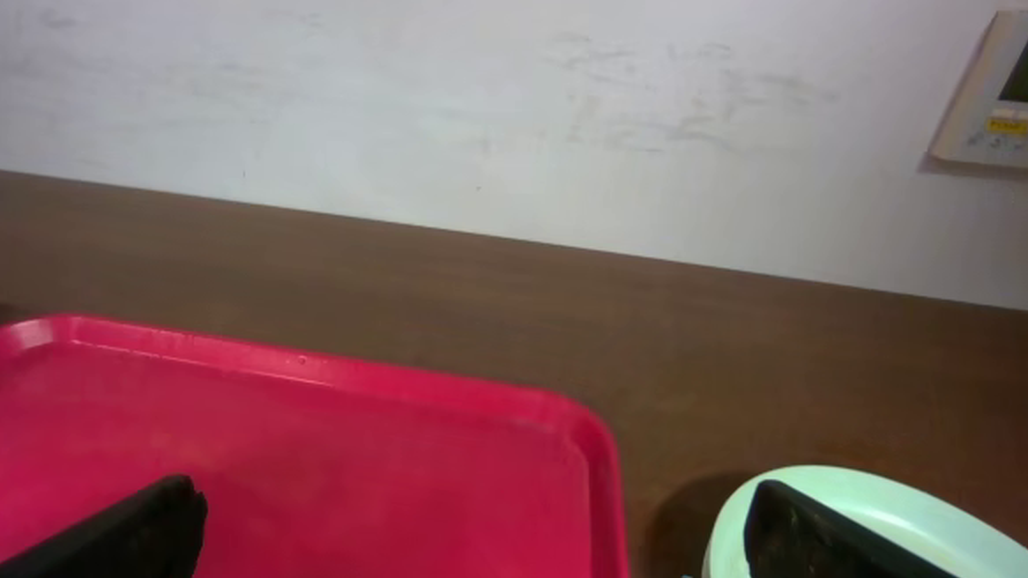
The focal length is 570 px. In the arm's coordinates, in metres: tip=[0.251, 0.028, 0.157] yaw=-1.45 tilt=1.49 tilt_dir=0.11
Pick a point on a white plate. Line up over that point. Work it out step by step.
White plate: pixel (905, 513)
Spot straight below the gripper: below the picture
Offset right in the picture ≈ 0.229 m
Offset up in the picture ≈ 0.131 m
Picture right, in the arm's axes = (cos(yaw), sin(yaw)) = (cos(-1.45), sin(-1.45)) = (0.121, -0.993)
Picture up, in the arm's axes = (-sin(yaw), cos(yaw)) = (0.993, 0.121)
Move = offset right · picture right + offset up · picture up = 0.229 · (0.121, -0.993) + 0.131 · (0.993, 0.121) = (0.158, -0.212) m
Target = tip + move = (0.251, 0.028) + (0.158, -0.212) = (0.409, -0.184) m
Length of the move = √(0.158² + (-0.212)²) = 0.264 m
Lined up before moving (within 0.02 m)? 0.264 ≥ 0.02, so no
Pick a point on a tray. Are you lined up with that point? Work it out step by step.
Tray: pixel (411, 487)
Spot straight below the gripper: below the picture
Offset right in the picture ≈ -0.019 m
Offset up in the picture ≈ 0.156 m
Picture right, in the arm's axes = (cos(yaw), sin(yaw)) = (cos(-1.45), sin(-1.45)) = (0.121, -0.993)
Picture up, in the arm's axes = (-sin(yaw), cos(yaw)) = (0.993, 0.121)
Move = offset right · picture right + offset up · picture up = -0.019 · (0.121, -0.993) + 0.156 · (0.993, 0.121) = (0.153, 0.038) m
Target = tip + move = (0.251, 0.028) + (0.153, 0.038) = (0.404, 0.066) m
Length of the move = √(0.153² + 0.038²) = 0.158 m
Lined up (within 0.02 m)? 0.158 ≥ 0.02, so no
